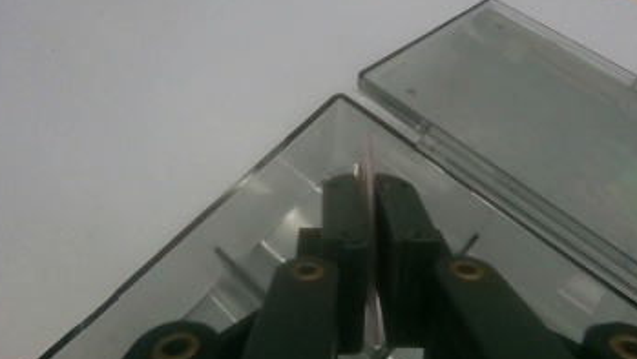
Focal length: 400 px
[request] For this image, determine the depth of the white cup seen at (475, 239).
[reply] Not visible
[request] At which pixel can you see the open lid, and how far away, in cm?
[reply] (546, 117), 17.6 centimeters
